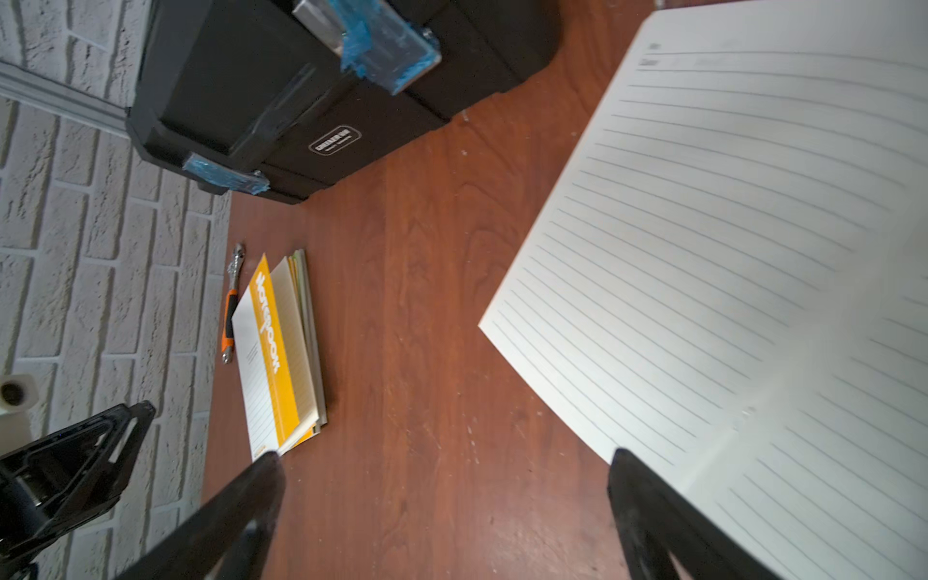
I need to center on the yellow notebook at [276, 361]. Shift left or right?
left
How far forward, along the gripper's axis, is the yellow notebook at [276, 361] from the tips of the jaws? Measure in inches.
9.4 inches
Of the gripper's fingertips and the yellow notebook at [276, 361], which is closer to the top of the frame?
the yellow notebook at [276, 361]
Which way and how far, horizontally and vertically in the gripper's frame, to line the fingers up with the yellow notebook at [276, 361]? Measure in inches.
left 8.0 inches / down 6.2 inches
